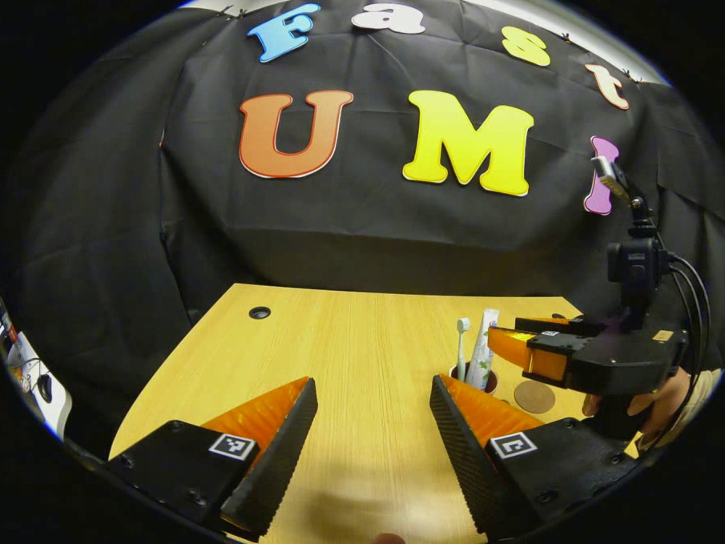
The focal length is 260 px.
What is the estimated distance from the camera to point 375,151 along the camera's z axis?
56.9 cm

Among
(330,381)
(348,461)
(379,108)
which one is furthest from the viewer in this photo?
(379,108)

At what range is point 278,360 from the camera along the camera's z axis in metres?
0.415

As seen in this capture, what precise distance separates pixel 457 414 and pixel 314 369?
351 mm

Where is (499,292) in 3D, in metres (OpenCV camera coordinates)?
(0.406, 0.069, 0.681)

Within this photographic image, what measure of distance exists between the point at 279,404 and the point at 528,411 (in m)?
0.409

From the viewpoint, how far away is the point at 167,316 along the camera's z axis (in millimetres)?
616

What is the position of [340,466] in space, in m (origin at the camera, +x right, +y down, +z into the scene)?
(-0.034, 0.276, 0.232)

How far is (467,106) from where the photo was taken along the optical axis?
486 millimetres

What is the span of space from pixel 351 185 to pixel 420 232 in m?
0.218

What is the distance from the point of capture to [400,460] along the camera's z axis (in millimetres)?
243

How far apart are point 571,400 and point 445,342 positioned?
12.07 inches

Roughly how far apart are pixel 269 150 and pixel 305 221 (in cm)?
24.3

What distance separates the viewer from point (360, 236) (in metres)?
0.632

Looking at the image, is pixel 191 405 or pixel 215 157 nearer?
pixel 191 405

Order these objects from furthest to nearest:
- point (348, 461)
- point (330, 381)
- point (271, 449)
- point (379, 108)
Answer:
point (379, 108)
point (330, 381)
point (348, 461)
point (271, 449)

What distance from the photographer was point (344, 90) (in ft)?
1.683

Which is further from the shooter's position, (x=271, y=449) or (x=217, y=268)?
(x=217, y=268)

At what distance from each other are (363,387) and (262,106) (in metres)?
0.787

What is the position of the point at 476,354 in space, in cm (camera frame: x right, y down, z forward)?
(15.7, 13.1, 31.5)

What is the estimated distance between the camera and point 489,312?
319 millimetres

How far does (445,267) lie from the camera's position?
65.5 centimetres
